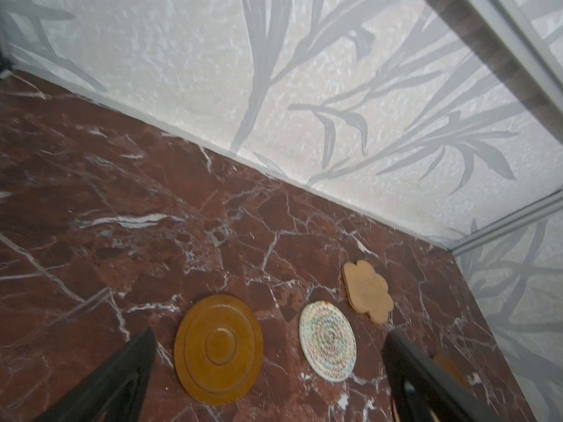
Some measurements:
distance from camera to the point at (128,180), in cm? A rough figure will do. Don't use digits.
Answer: Thirty-three centimetres.
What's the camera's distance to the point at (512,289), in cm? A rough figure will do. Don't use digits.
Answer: Seventy-two centimetres.
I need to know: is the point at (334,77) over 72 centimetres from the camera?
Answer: No.
